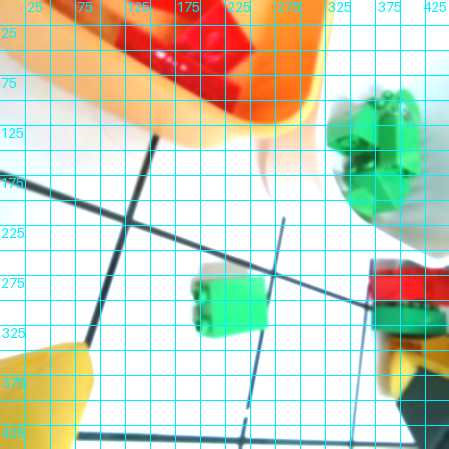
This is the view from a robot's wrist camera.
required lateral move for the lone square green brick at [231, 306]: Left.
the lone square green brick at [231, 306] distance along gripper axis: 95 millimeters.
